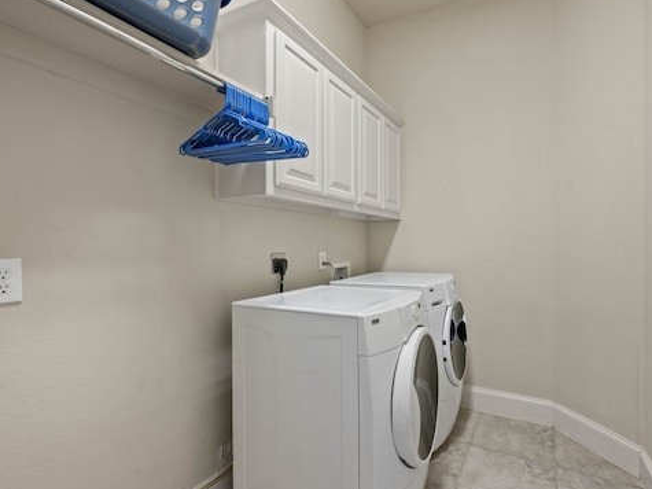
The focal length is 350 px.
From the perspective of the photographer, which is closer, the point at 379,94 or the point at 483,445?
the point at 483,445

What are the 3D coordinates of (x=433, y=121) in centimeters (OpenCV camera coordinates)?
(86, -97, 264)

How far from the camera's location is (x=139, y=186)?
4.52ft

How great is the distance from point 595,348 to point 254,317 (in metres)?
1.96

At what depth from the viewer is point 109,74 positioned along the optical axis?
50.1 inches

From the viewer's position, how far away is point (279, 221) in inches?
79.9

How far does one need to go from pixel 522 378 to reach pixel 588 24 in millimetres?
2293

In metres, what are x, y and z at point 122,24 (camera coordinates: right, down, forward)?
(-0.52, -0.57, 0.96)

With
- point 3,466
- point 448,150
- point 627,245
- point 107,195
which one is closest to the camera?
point 3,466

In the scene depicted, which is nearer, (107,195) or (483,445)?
(107,195)

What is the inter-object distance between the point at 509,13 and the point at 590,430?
109 inches

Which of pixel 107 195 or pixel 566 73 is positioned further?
pixel 566 73

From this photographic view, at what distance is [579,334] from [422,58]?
230 centimetres

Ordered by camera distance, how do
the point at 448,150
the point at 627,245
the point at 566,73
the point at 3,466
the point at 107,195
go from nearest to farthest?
the point at 3,466 → the point at 107,195 → the point at 627,245 → the point at 566,73 → the point at 448,150

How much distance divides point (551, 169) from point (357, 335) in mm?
1905

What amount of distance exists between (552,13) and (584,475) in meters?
2.81

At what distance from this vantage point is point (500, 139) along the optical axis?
2.36 m

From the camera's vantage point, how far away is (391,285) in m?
1.94

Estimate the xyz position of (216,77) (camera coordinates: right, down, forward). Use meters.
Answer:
(-0.36, -0.56, 1.21)

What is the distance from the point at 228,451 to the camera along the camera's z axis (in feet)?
5.51

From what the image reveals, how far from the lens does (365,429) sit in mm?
1174

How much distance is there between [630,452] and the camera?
167 centimetres

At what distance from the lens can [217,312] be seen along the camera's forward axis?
1664 mm
